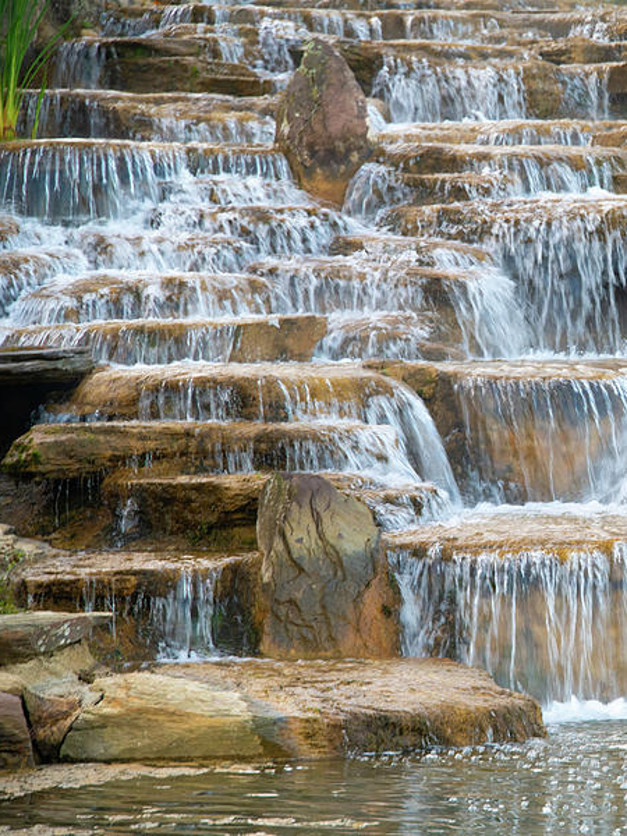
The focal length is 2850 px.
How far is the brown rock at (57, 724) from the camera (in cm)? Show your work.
Opposite edges: (47, 690), (47, 762)
True size ≈ 29.1 cm
Apparent size = 762 - 690 = 72 px
Depth = focal length × true size / apparent size = 2850 × 29.1 / 72 = 1151.9 cm
